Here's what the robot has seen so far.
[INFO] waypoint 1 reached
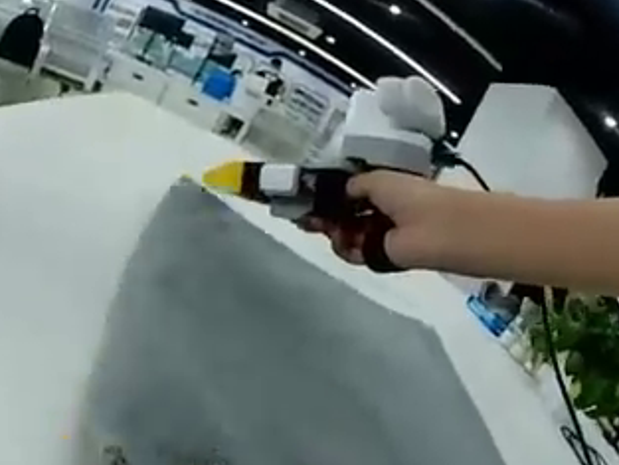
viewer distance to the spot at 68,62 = 89 inches.
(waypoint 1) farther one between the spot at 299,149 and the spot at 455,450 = The spot at 299,149.
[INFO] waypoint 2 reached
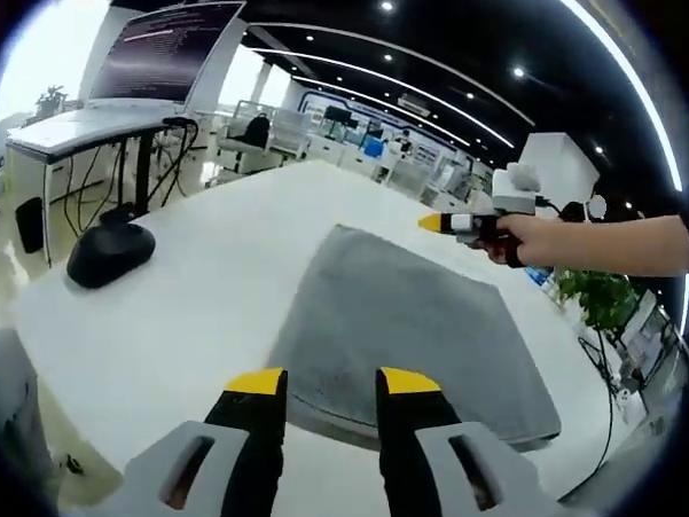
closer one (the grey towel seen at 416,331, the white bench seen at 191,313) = The white bench.
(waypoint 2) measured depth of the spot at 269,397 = 3 inches.
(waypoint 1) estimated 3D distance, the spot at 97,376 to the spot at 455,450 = 11 inches.
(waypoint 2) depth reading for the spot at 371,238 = 17 inches.
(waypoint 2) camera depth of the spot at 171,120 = 10 inches.
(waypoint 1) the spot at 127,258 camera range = 10 inches.
